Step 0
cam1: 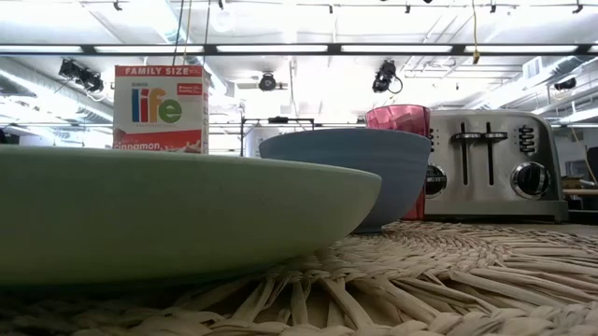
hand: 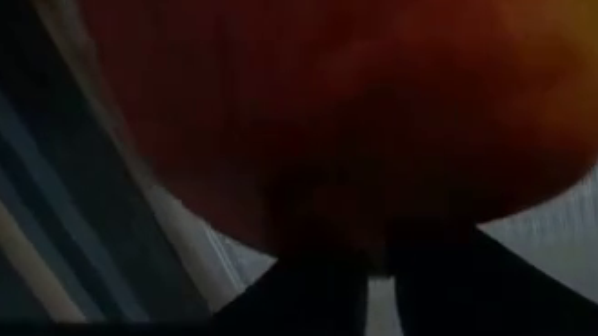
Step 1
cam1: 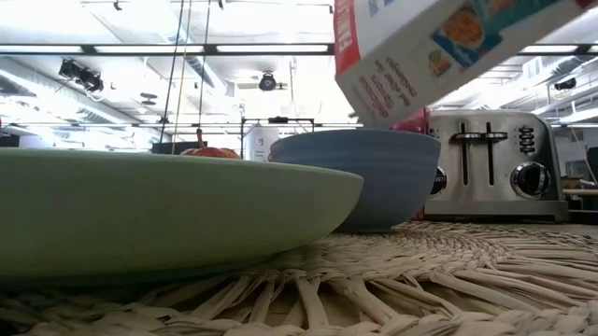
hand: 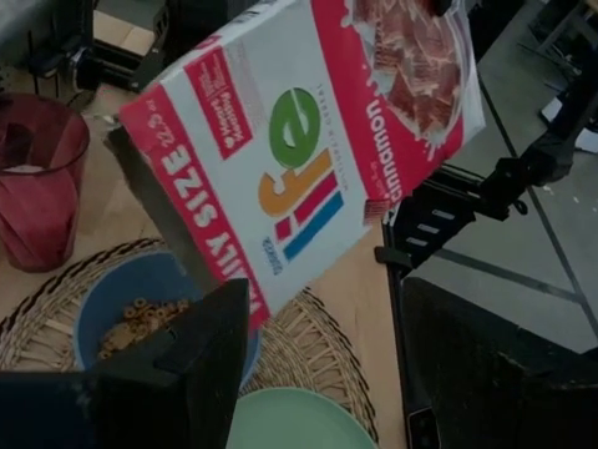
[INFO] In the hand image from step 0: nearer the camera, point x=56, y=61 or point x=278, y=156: point x=278, y=156
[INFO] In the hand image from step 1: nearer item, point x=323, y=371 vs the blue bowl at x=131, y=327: blue bowl at x=131, y=327
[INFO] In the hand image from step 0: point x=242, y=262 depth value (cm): 18.0
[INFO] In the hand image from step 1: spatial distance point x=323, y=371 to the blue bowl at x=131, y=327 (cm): 21.1
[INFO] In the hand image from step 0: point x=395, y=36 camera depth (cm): 7.6
